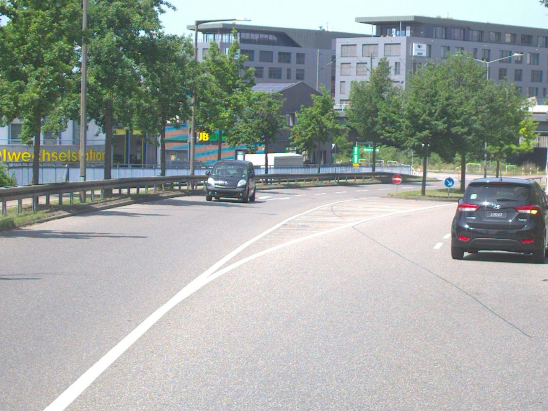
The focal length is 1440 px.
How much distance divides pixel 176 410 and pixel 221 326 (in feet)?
15.8

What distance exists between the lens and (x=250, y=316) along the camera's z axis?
49.4 ft

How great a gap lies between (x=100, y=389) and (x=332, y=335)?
4028mm

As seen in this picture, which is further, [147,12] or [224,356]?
[147,12]

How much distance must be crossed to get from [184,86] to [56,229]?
24.2 metres

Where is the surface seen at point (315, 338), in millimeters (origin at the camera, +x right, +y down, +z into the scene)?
(381, 1227, 13306)

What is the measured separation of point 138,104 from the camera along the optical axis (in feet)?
179

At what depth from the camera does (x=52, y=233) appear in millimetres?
29737

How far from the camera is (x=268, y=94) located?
77.7 meters

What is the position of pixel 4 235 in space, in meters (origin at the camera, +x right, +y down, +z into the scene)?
(-5.39, 0.59, 28.93)

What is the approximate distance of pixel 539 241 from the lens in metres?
26.0

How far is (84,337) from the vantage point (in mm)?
12959

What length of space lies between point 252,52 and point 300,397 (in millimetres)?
68811

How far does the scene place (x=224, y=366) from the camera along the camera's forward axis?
1131 centimetres

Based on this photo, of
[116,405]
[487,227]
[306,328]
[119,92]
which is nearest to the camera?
[116,405]

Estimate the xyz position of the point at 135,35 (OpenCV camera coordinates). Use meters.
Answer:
(-5.05, -6.18, 52.58)

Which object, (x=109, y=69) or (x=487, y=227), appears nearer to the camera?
(x=487, y=227)

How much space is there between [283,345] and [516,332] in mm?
3065

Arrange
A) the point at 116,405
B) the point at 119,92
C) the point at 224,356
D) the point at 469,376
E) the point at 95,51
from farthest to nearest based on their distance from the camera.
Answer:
the point at 119,92 > the point at 95,51 > the point at 224,356 > the point at 469,376 > the point at 116,405

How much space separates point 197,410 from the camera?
30.6 ft

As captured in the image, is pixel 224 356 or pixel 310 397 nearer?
pixel 310 397

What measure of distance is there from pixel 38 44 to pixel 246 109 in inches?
1489

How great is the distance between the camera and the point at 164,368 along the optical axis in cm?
1110
